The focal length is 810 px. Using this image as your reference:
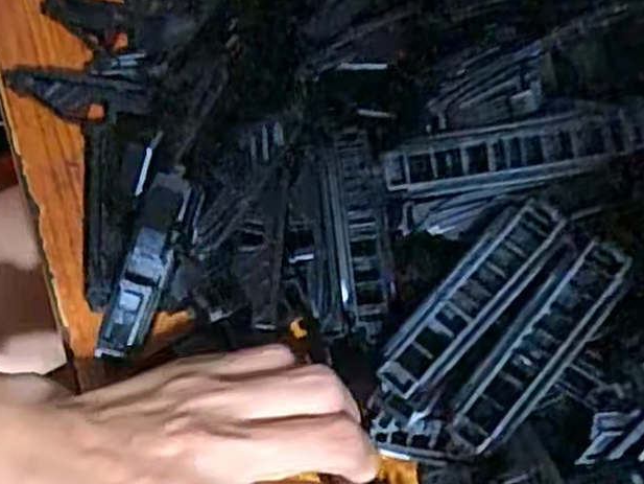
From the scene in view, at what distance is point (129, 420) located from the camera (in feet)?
0.834

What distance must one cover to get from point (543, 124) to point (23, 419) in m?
0.196

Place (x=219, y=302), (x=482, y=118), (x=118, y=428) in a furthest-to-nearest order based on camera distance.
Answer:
(x=219, y=302) → (x=482, y=118) → (x=118, y=428)

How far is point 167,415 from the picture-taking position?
9.92 inches

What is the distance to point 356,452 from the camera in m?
0.256

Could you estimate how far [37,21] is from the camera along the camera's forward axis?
0.370 m

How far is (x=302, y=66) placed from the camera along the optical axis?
318 millimetres

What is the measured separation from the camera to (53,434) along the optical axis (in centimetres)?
25.5

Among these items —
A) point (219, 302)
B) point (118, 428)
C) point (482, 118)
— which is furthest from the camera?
point (219, 302)

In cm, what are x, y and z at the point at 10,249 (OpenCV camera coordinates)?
(-16.3, 0.4, 40.4)

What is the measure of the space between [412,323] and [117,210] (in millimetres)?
125

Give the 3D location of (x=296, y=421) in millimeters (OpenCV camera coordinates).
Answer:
(-9, 57, 257)

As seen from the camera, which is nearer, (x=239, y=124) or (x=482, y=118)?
(x=482, y=118)

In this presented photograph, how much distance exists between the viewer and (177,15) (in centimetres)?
35.0

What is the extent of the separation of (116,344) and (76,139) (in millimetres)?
97

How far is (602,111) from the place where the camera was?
0.922ft

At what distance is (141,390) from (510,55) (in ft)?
0.543

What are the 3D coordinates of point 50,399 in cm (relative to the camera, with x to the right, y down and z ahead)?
(-9.4, 5.5, 26.9)

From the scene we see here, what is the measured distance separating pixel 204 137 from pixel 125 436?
0.125 metres

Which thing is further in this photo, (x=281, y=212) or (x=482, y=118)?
(x=281, y=212)

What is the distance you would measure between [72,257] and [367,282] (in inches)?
4.68

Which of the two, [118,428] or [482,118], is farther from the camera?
[482,118]

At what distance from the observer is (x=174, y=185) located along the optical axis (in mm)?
313
